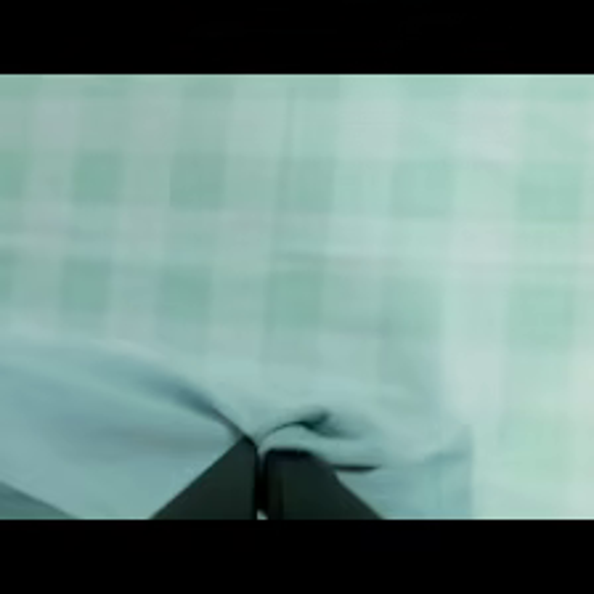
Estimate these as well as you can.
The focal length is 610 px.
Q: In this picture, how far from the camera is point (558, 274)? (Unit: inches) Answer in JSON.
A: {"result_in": 15.1}
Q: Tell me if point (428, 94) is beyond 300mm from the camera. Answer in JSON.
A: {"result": true}
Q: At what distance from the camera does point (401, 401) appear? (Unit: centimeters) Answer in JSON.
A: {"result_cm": 40.1}
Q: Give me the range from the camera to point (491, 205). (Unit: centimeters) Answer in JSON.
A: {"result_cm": 40.4}
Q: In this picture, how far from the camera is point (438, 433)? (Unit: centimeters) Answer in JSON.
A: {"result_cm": 39.2}
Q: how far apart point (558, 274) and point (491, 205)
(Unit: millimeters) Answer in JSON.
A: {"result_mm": 62}
